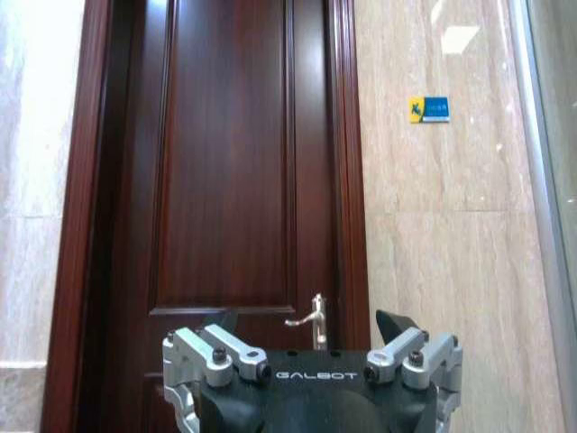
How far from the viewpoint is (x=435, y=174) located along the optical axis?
2.833 ft

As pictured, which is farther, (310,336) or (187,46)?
(187,46)

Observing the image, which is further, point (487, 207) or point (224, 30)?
point (224, 30)

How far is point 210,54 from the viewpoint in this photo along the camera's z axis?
1.013 metres

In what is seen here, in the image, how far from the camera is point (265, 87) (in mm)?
1001

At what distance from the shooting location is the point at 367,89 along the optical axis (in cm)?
90.5

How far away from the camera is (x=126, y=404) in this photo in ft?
2.736

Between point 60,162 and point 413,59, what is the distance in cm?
109.1

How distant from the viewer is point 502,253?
2.710 ft

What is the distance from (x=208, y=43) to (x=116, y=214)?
526 mm

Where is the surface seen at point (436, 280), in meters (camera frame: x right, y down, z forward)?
(0.397, 0.125, 0.813)

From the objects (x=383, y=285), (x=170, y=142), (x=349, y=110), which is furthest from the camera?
(x=170, y=142)

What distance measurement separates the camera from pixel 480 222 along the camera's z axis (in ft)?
2.758

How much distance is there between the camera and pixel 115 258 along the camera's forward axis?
88.8 cm

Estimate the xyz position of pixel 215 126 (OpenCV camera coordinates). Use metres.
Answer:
(-0.258, -0.232, 0.972)

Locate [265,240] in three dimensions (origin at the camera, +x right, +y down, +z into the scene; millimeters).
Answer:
(-88, 48, 919)

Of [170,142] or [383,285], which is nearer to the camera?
[383,285]

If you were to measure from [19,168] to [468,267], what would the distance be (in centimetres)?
130.2

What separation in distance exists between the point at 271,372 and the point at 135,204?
93.0 centimetres

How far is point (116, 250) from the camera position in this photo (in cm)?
89.1

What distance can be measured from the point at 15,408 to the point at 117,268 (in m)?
0.325

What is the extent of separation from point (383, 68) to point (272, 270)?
1.922 feet

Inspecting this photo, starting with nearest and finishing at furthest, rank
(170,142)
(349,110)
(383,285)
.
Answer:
(383,285) < (349,110) < (170,142)
